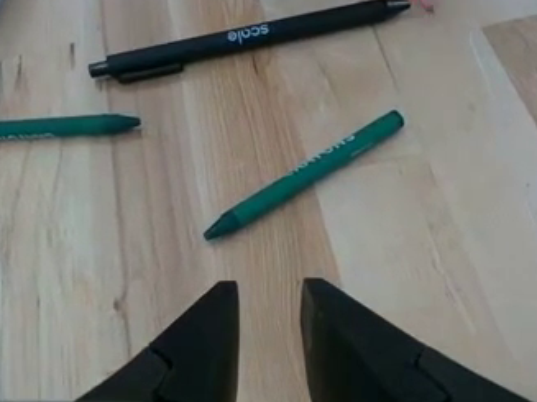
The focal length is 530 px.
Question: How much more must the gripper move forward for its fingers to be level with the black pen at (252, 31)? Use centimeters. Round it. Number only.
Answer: 15

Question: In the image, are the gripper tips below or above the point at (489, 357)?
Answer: Above

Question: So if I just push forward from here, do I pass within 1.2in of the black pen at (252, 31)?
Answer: No

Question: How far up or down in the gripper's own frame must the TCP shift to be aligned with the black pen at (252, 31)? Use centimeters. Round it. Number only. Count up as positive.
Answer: 5

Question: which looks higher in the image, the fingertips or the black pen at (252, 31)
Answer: The black pen at (252, 31)

